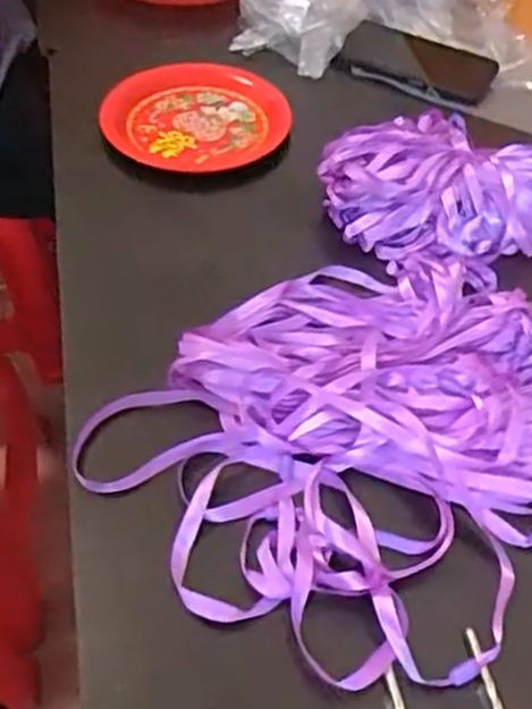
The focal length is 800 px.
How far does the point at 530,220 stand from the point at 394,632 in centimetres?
34.6

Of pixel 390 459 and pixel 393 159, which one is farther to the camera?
pixel 393 159

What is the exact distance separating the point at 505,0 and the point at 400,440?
24.22 inches

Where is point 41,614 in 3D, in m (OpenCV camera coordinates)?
(-0.334, 0.386, 1.244)

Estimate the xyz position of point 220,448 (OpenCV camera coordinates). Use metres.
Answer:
(-0.028, 0.058, 0.501)

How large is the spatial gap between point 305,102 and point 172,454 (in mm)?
454

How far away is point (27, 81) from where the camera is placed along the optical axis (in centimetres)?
108.1

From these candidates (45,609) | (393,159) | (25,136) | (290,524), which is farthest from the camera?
(45,609)

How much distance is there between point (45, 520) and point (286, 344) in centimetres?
94.8

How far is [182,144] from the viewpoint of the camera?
2.393 ft

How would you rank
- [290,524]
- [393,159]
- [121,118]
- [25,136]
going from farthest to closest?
[25,136]
[121,118]
[393,159]
[290,524]

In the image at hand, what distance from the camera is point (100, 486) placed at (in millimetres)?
486

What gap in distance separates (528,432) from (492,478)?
0.136 feet

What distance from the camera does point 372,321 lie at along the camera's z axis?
573 millimetres

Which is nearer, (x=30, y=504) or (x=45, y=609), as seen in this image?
(x=45, y=609)

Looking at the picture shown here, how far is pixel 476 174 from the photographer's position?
62.4 centimetres

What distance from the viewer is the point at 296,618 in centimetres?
43.7

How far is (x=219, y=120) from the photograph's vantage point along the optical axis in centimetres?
75.6

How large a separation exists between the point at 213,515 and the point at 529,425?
0.205m

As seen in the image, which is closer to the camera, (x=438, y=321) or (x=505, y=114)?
(x=438, y=321)

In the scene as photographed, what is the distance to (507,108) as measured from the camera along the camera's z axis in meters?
0.790

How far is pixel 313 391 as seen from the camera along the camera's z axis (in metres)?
0.502

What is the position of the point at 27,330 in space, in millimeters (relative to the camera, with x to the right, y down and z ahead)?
(-440, -46, 1509)
